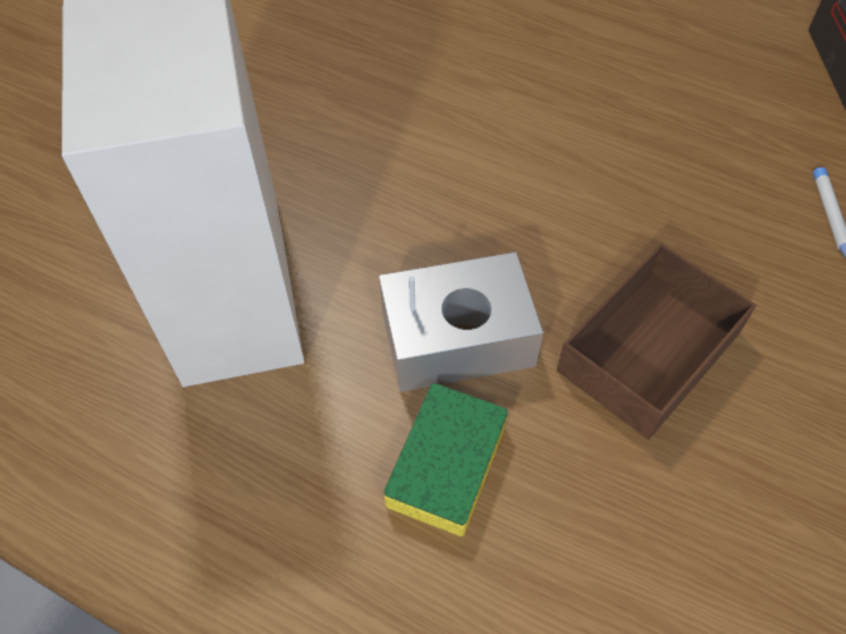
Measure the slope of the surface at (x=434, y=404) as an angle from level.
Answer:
About 0 degrees.
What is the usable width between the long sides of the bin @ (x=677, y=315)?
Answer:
About 8 cm.
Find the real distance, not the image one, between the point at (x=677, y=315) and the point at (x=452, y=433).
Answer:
About 21 cm.
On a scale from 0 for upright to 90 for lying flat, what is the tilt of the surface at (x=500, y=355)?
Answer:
About 0 degrees.
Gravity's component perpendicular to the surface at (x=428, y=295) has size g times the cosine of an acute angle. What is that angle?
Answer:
About 0 degrees.
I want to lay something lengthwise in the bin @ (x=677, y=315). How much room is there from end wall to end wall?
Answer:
About 12 cm.
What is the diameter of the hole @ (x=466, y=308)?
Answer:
About 4 cm.
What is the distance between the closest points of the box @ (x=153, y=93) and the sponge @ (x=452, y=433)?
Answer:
About 10 cm.
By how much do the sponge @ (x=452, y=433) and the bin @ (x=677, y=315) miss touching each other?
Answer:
About 6 cm.
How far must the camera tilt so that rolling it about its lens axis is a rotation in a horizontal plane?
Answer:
About 33 degrees.
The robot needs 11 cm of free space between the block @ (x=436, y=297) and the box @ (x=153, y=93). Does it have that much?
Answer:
No.
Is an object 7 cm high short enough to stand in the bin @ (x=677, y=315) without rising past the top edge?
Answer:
No.
